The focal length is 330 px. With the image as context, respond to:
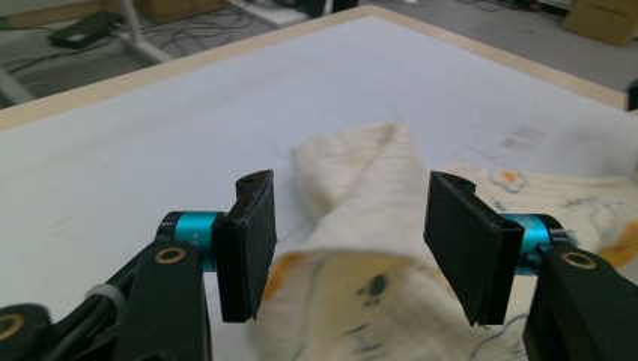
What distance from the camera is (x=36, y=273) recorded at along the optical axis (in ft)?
0.59

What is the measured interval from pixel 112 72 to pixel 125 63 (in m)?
0.10

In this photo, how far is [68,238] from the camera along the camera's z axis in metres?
0.20

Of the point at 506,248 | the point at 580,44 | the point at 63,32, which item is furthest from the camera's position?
the point at 580,44

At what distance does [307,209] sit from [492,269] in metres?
0.16

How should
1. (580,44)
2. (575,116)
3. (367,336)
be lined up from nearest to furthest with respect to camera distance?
1. (367,336)
2. (575,116)
3. (580,44)

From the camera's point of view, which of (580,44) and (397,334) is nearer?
(397,334)

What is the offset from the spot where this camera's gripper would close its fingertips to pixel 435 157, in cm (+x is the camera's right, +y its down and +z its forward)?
(8.8, -2.7, 16.0)

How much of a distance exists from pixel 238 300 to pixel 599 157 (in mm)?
349

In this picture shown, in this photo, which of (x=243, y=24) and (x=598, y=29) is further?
(x=598, y=29)

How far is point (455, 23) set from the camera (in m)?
2.40

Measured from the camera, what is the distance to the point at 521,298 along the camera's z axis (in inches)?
7.19

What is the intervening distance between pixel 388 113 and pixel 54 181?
27.6cm

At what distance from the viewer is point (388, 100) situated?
0.33m

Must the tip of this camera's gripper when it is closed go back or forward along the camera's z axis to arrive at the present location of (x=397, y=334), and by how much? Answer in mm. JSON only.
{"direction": "forward", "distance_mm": 40}

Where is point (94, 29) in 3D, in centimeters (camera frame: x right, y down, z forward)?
(-125.7, -84.5, 180.7)

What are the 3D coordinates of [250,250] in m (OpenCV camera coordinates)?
(-0.016, 0.016, 0.074)

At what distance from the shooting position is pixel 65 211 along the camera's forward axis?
209mm

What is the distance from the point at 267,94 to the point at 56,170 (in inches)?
7.23

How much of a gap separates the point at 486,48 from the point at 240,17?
82.30 inches

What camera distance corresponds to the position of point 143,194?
0.734 feet

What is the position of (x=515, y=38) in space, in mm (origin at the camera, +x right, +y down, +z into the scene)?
(1373, -997, 2270)

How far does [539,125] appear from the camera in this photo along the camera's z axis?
320mm

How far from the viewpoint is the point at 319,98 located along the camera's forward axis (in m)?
0.33

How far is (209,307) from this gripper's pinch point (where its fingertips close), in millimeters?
108

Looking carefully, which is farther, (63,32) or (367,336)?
(63,32)

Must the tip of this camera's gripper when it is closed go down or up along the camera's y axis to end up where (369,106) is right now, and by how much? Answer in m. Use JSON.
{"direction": "up", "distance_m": 0.081}
